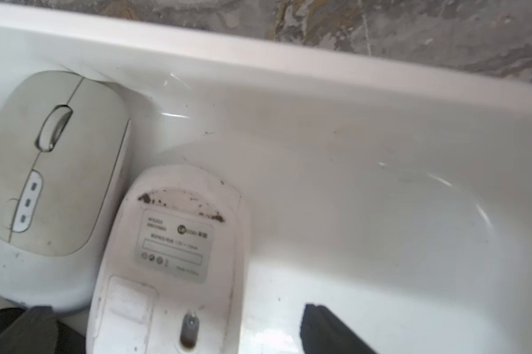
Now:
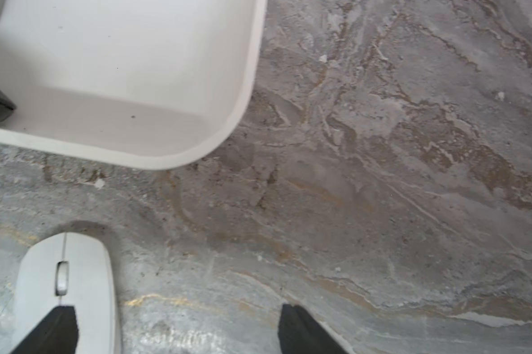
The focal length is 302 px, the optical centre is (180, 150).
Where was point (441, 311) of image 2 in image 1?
out of view
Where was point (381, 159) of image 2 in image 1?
out of view
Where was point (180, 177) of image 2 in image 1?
out of view
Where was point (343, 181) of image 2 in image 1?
out of view
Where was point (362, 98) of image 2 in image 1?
out of view
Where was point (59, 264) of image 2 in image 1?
out of view
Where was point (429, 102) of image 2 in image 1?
out of view
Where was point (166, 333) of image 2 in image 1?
out of view
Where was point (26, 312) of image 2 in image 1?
out of view
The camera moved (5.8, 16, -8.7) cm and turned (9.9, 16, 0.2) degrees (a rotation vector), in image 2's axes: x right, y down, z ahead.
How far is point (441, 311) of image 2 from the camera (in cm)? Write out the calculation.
Match in image 1: out of view, so can't triangulate
Depth by eye ≈ 21.3 cm
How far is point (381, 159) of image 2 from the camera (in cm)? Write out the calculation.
Match in image 1: out of view, so can't triangulate
Depth by eye ≈ 22.1 cm
